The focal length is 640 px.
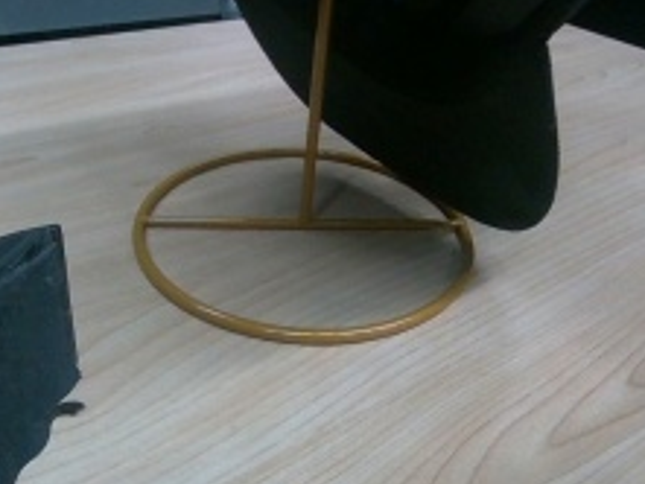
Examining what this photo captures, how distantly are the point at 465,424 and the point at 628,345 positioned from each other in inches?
3.42

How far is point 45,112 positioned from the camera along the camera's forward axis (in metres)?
0.397

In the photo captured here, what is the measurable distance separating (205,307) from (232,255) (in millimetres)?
42

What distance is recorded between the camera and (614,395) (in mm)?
233

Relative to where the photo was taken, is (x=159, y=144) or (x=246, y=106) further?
(x=246, y=106)

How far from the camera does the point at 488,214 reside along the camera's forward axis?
0.258 m

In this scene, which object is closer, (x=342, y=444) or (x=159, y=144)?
(x=342, y=444)

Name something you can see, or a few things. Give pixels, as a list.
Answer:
- gold wire stand [304,240]

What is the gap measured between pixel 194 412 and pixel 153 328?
4.5 cm

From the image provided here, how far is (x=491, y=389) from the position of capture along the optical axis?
0.756 ft

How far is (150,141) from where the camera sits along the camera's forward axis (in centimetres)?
37.2

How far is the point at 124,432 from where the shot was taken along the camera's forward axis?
202 mm

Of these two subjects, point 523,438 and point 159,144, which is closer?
point 523,438

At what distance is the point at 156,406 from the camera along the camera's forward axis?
21.1 centimetres

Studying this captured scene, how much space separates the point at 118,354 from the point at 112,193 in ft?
0.386

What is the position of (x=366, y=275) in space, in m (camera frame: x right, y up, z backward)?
(0.019, -0.015, -0.279)

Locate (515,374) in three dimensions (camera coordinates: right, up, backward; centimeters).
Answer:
(7.1, -4.9, -23.7)

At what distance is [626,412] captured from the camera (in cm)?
22.6
